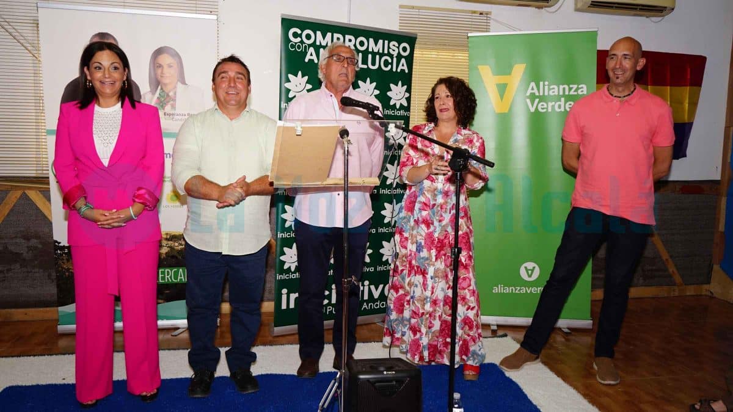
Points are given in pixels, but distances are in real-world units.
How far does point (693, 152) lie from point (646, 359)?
256 cm

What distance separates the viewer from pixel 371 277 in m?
3.99

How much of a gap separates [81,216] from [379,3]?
3.00m

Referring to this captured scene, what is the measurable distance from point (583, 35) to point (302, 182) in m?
2.73

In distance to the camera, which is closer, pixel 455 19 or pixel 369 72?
pixel 369 72

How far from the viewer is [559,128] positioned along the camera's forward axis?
3871mm

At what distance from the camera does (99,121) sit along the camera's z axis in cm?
246

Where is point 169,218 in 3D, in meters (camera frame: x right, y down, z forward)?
(-1.48, 0.10, 3.82)

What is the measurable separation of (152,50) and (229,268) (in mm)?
1868

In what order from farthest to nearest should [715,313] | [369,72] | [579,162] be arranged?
[715,313] → [369,72] → [579,162]

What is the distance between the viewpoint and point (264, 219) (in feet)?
8.84

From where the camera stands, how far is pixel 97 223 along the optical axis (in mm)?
2418

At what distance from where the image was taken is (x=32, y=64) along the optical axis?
3873mm

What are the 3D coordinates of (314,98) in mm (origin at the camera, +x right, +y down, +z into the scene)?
(-289, -603, 2859)

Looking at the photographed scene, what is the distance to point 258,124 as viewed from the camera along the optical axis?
8.63ft

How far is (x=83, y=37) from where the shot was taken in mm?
3502

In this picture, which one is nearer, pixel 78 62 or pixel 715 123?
pixel 78 62

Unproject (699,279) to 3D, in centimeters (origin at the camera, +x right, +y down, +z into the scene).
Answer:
(333, 74, 510)

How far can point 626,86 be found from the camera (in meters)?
2.98

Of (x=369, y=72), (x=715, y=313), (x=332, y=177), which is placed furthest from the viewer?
(x=715, y=313)

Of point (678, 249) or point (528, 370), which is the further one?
point (678, 249)

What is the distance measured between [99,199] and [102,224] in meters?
0.13

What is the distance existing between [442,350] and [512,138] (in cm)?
173
